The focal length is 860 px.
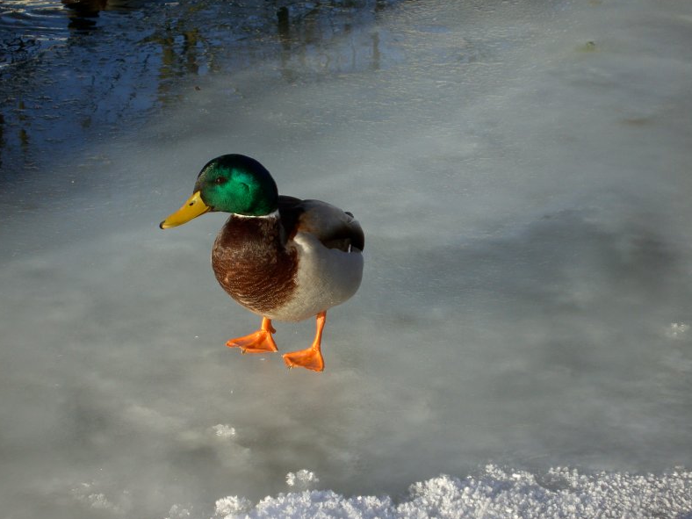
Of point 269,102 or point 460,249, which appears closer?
point 460,249

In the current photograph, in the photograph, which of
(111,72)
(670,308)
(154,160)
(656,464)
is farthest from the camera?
(111,72)

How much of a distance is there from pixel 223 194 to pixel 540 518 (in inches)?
51.9

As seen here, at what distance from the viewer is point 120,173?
4.11 metres

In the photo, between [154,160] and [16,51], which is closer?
[154,160]

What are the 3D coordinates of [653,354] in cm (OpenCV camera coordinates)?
(107, 33, 299)

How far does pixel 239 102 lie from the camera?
4838 millimetres

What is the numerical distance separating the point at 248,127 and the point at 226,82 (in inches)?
23.7

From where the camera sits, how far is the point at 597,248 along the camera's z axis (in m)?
3.60

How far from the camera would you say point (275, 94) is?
4.92m

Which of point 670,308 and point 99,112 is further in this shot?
point 99,112

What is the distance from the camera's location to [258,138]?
4450mm

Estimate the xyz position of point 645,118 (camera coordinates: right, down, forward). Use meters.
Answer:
(1.65, -0.77, 4.74)

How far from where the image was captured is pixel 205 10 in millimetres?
5936

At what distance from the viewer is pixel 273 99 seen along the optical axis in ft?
15.9

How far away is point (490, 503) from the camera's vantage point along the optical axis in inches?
91.8

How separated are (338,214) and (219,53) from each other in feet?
9.17

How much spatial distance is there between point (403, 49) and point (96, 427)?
3.56 m

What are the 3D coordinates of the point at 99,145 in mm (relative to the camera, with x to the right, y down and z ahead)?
(-1240, -575, 4331)

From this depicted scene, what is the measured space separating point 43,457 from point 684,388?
203 cm

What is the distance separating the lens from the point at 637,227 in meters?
3.74

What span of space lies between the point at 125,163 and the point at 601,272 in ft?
7.49

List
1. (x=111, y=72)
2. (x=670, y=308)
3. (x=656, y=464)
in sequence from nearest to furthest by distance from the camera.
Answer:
(x=656, y=464)
(x=670, y=308)
(x=111, y=72)
